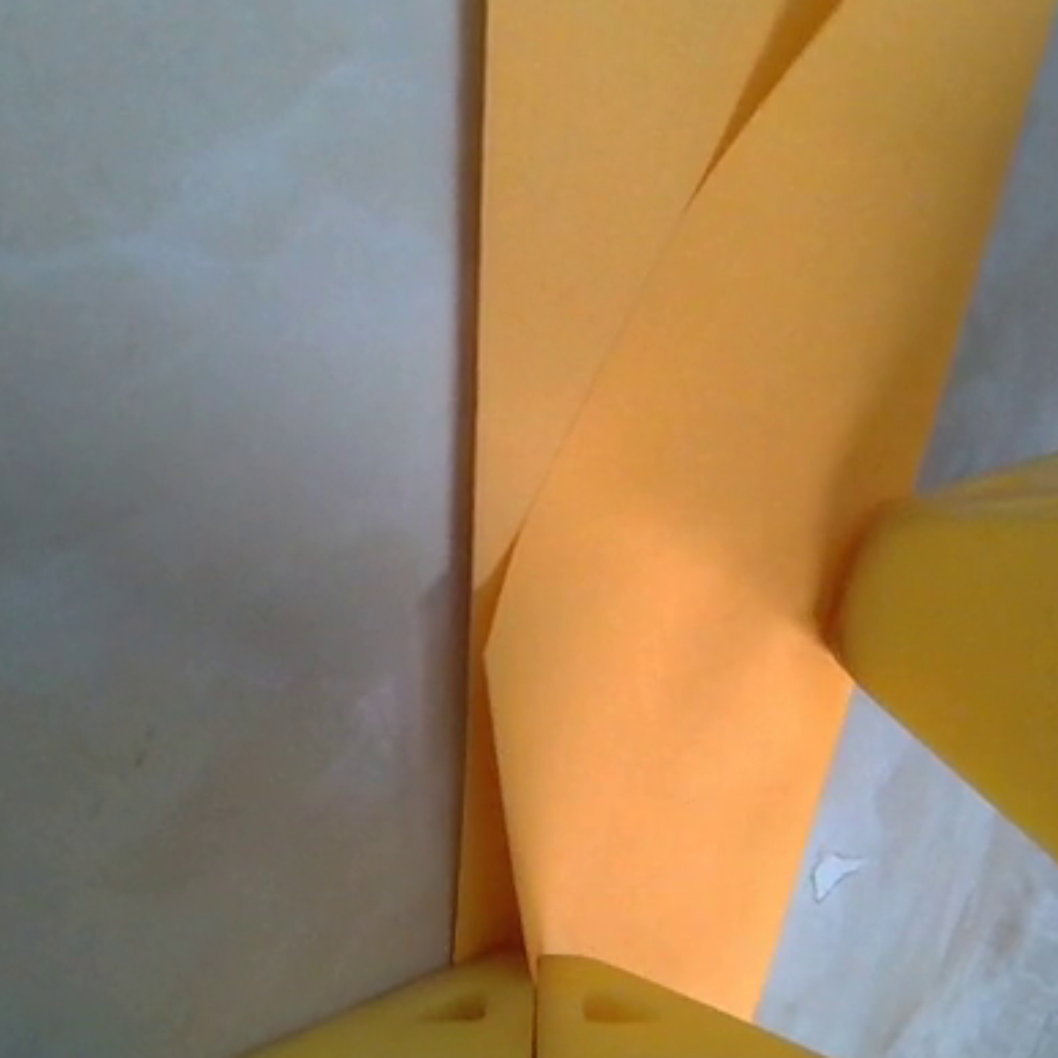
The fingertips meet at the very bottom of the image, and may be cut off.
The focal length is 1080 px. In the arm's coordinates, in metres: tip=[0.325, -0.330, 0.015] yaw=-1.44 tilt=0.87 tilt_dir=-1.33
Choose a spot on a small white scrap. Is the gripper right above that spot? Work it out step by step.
Small white scrap: pixel (830, 868)
Going straight down, the gripper lands at: (513, 996)
Gap right in the image: about 0.063 m
Gap up in the image: about -0.018 m (measured in the arm's xy plane; from this camera angle, the point appears above the landing spot)
Image right, in the arm's axes = (cos(yaw), sin(yaw)) = (cos(-1.44), sin(-1.44)) = (0.130, -0.991)
Image up, in the arm's axes = (-sin(yaw), cos(yaw)) = (0.991, 0.130)
Move = gap right * image right + gap up * image up = 0.063 * (0.130, -0.991) + (-0.018) * (0.991, 0.130) = (-0.010, -0.065) m
Goal = tip + move = (0.325, -0.330) + (-0.010, -0.065) = (0.315, -0.395) m
Distance to move = sqrt((-0.010)^2 + (-0.065)^2) = 0.066 m
Lined up (within 0.02 m)? 0.066 >= 0.02, so no
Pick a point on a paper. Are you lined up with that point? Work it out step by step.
Paper: pixel (666, 688)
Going straight down, the gripper lands at: (513, 996)
Gap right in the image: about 0.016 m
Gap up in the image: about 0.025 m
Image right, in the arm's axes = (cos(yaw), sin(yaw)) = (cos(-1.44), sin(-1.44)) = (0.130, -0.991)
Image up, in the arm's axes = (-sin(yaw), cos(yaw)) = (0.991, 0.130)
Move = gap right * image right + gap up * image up = 0.016 * (0.130, -0.991) + 0.025 * (0.991, 0.130) = (0.027, -0.013) m
Goal = tip + move = (0.325, -0.330) + (0.027, -0.013) = (0.352, -0.343) m
Distance to move = sqrt(0.027^2 + (-0.013)^2) = 0.030 m
Lined up (within 0.02 m)? 0.030 >= 0.02, so no
